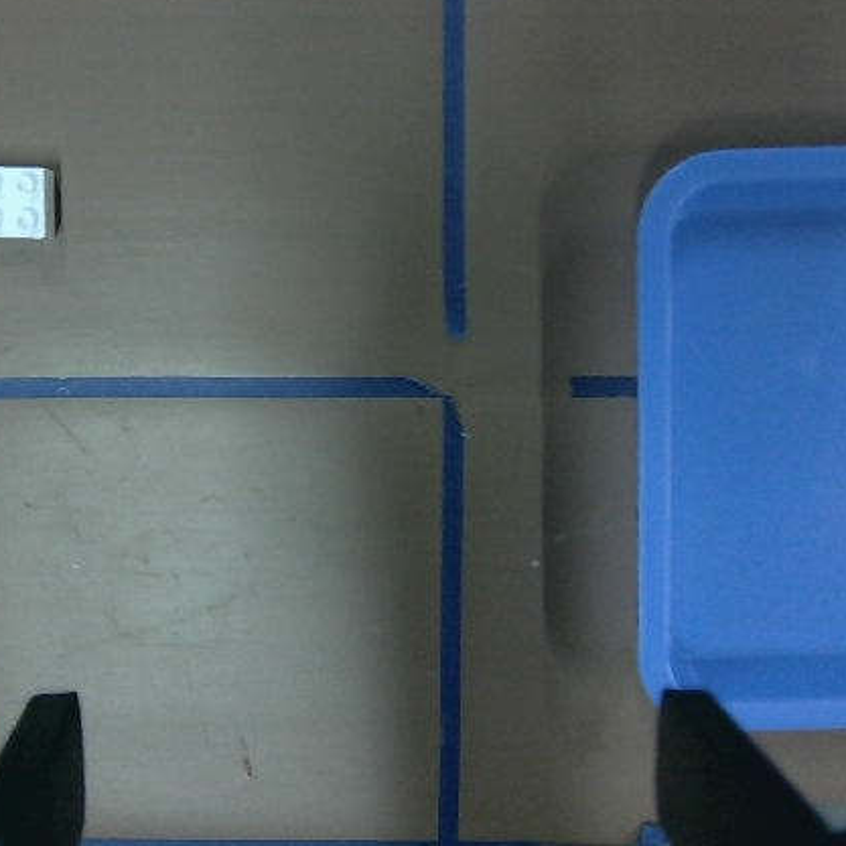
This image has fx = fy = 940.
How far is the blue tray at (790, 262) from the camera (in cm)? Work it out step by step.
True span ≈ 26.8 cm
Edge pixels: (792, 151), (792, 727)
Span in pixels = 727 − 151 = 576 px
Depth = focal length × true span ÷ span in pixels = 940 × 26.8 ÷ 576 = 43.7 cm
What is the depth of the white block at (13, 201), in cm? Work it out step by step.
True span ≈ 3.2 cm
Edge pixels: (13, 167), (13, 238)
Span in pixels = 238 − 167 = 71 px
Depth = focal length × true span ÷ span in pixels = 940 × 3.2 ÷ 71 = 42.4 cm
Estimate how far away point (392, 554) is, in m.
0.470
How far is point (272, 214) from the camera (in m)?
0.450
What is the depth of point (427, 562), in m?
0.470
